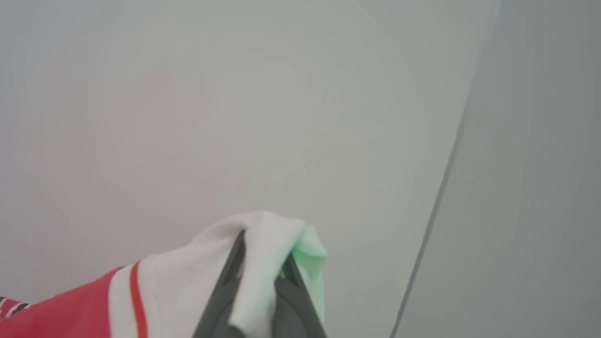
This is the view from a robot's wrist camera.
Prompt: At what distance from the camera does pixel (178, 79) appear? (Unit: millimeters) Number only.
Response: 268

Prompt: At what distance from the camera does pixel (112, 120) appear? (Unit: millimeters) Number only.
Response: 246

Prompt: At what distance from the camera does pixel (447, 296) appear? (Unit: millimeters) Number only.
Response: 325

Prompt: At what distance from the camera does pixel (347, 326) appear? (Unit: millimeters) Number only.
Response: 284

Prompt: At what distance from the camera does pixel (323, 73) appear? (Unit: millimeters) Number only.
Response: 306

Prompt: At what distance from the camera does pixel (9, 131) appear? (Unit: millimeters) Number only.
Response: 237

